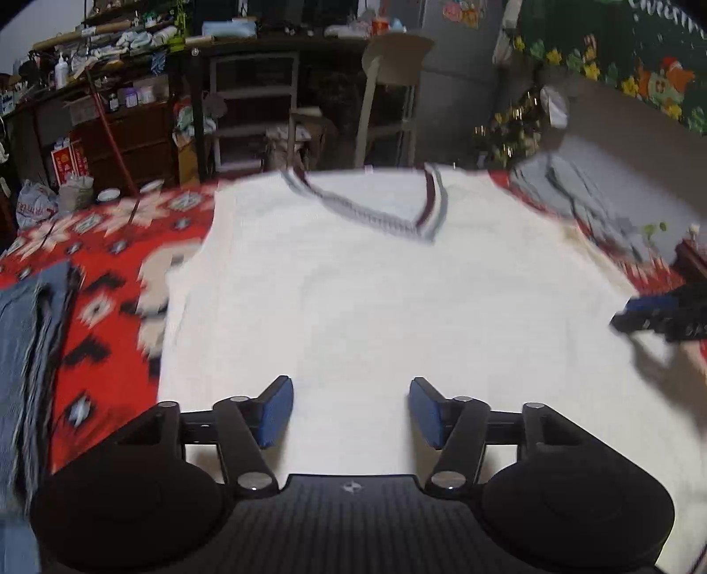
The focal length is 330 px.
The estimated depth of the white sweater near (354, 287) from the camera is nine inches.
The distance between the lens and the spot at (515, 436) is four inches.
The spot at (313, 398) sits six inches from the camera.
